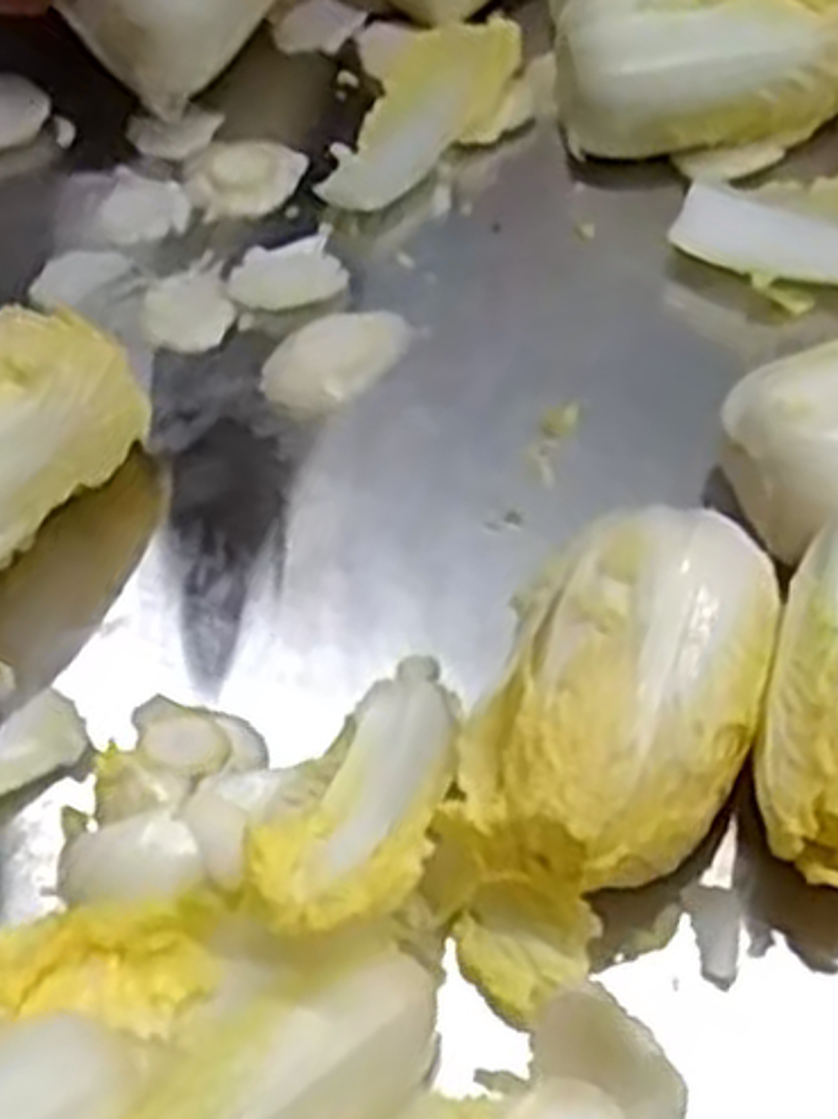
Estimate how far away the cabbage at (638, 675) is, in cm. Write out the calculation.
Edge pixels: (743, 529), (583, 890)
True size ≈ 12.7 cm
Size in pixels = √((743 − 583)² + (890 − 529)²) = 395 px
Focal length ≈ 1560 px
Distance from the camera = focal length × true size / size in pixels = 1560 × 12.7 / 395 = 50.2 cm
